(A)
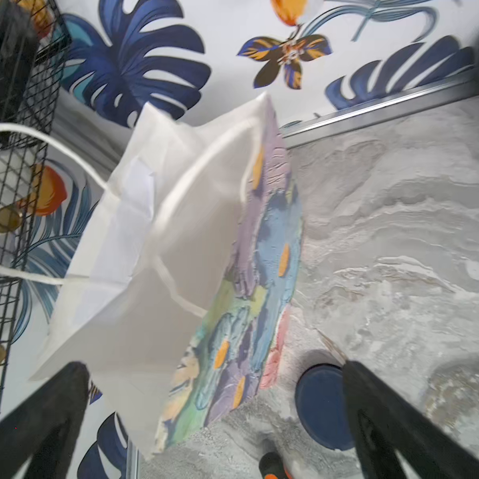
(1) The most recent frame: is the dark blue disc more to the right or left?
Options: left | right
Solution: right
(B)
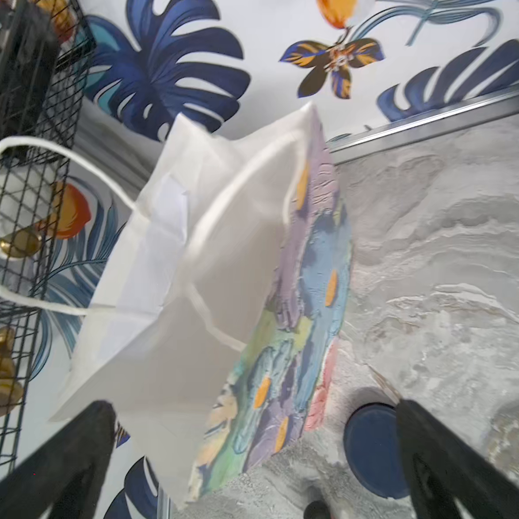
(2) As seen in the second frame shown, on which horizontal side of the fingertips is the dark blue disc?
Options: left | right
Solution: right
